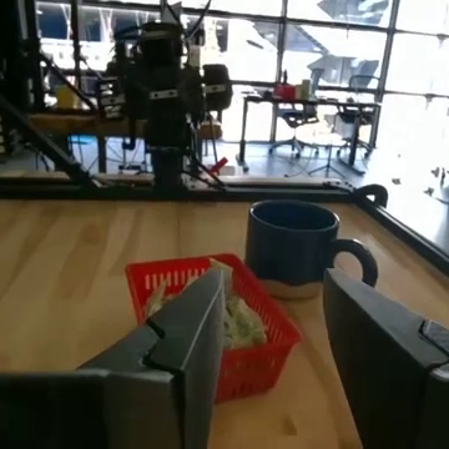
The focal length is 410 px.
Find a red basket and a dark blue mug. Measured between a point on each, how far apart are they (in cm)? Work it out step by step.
Red basket: at (251, 368), depth: about 29.9 cm
Dark blue mug: at (294, 245), depth: about 42.7 cm
Difference across the image: about 9.6 cm
Depth difference = 42.7 - 29.9 = 12.8 cm
Distance = sqrt(difference across the image^2 + depth difference^2) = sqrt(9.6^2 + 12.8^2) = 16.0 cm
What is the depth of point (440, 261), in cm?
55.0
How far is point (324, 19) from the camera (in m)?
4.240
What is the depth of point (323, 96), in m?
4.440
